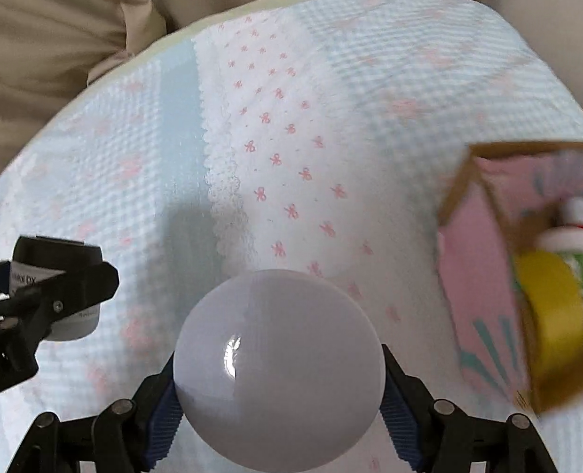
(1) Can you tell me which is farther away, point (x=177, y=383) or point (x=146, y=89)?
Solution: Point (x=146, y=89).
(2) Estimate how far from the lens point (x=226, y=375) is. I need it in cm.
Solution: 8.0 centimetres.
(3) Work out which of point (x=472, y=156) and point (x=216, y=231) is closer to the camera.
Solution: Point (x=472, y=156).
